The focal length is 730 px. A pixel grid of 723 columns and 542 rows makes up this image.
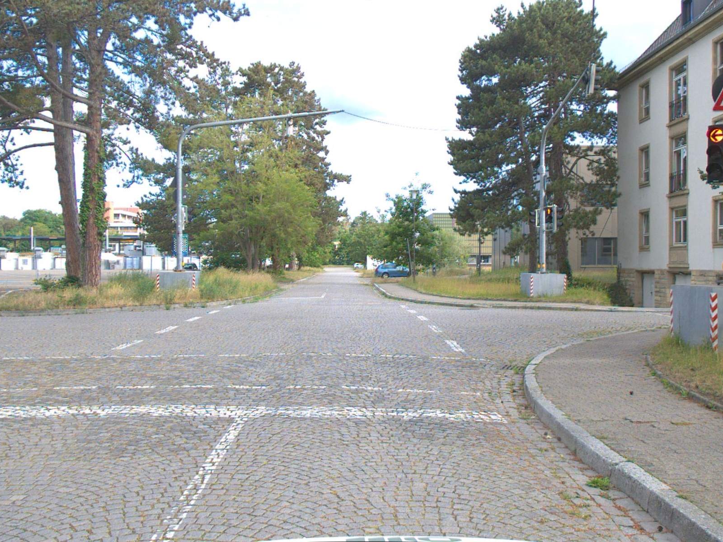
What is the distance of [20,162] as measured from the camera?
104ft

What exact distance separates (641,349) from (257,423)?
7.80 metres

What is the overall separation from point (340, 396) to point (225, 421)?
1.71 m

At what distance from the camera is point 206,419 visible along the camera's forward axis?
7.28m

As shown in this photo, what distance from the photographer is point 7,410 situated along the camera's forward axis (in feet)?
25.5

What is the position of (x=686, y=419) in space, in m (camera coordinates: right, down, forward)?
(3.02, 1.32, 6.78)

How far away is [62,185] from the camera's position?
27.9 m

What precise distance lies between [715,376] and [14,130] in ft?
90.5

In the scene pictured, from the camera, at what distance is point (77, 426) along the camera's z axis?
7.07m

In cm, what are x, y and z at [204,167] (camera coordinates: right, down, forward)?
(-1226, -773, 5702)

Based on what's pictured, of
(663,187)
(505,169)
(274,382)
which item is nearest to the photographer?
(274,382)

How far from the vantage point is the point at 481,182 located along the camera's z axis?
42.2 meters

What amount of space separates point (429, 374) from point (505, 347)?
149 inches

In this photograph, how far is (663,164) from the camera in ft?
128

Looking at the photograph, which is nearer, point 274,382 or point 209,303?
point 274,382

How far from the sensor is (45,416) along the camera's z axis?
7.47 meters

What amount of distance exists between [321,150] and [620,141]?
31.7m

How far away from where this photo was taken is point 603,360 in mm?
11065

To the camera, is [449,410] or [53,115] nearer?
[449,410]

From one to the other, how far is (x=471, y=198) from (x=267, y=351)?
31.8 meters

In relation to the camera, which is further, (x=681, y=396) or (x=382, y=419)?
(x=681, y=396)

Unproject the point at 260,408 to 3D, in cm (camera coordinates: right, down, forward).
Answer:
(-109, 141, 788)

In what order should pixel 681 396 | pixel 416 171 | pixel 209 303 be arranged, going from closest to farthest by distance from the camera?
pixel 681 396 → pixel 209 303 → pixel 416 171
